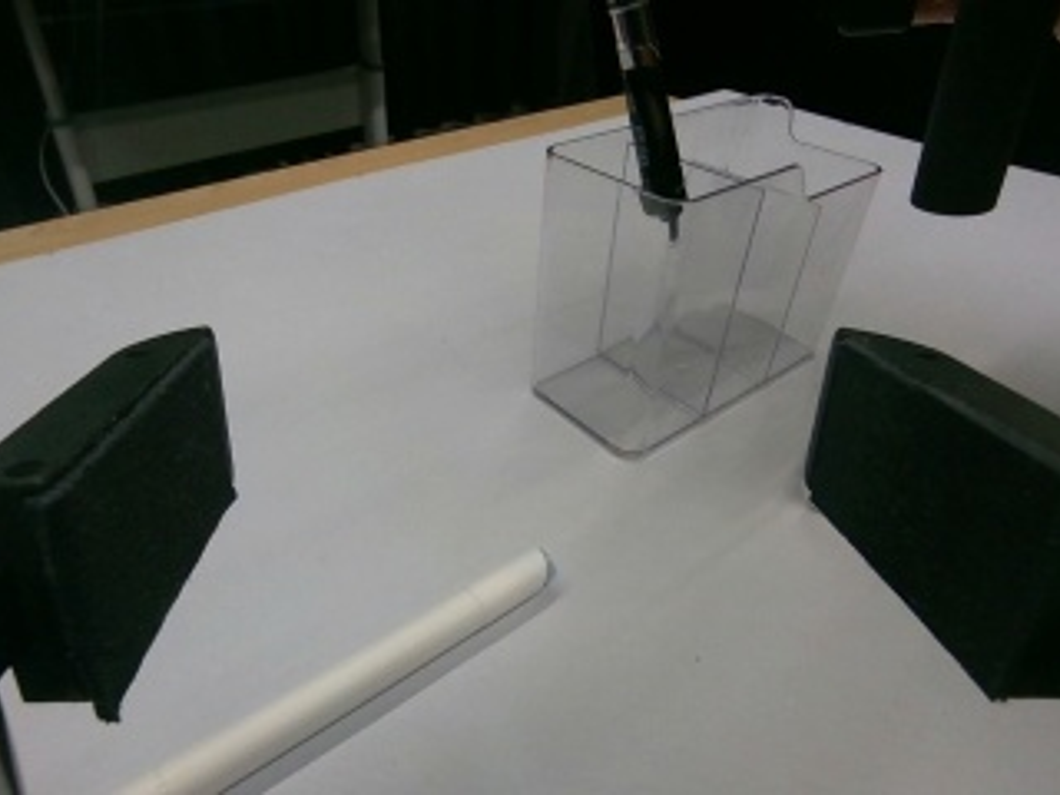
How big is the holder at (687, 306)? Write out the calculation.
Physical span ≈ 13.0 cm
Edges: (697, 423), (716, 106)
Span in pixels = √((716 − 697)² + (423 − 106)²) = 318 px
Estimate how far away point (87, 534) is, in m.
0.07
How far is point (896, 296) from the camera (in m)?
0.37
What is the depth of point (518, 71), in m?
2.51
